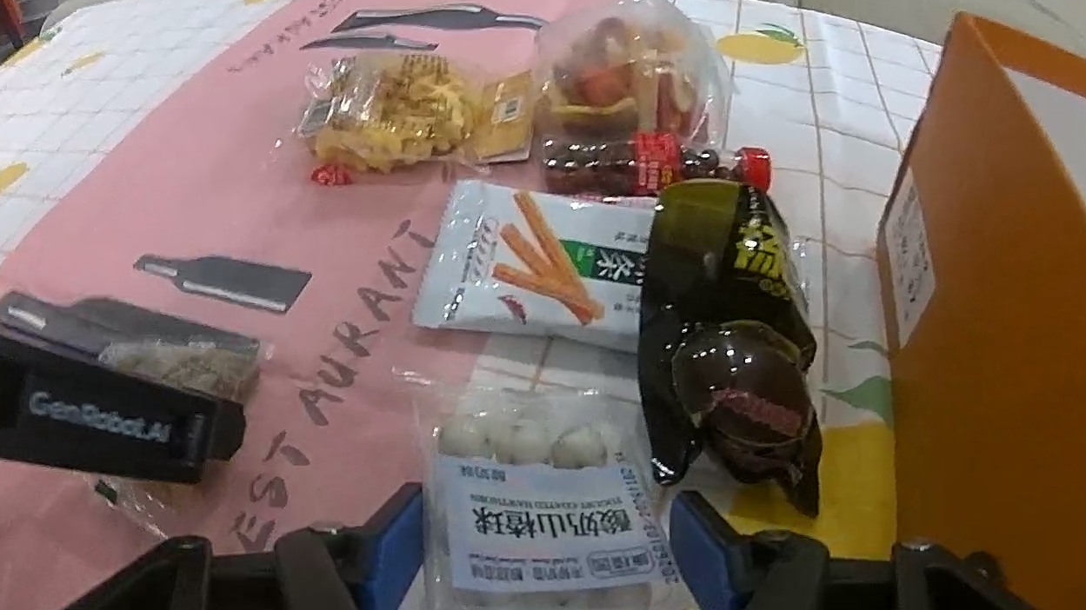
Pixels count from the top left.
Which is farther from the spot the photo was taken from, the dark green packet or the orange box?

The dark green packet

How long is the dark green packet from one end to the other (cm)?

8.9cm

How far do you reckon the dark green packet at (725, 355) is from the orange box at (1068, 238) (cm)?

10.6cm

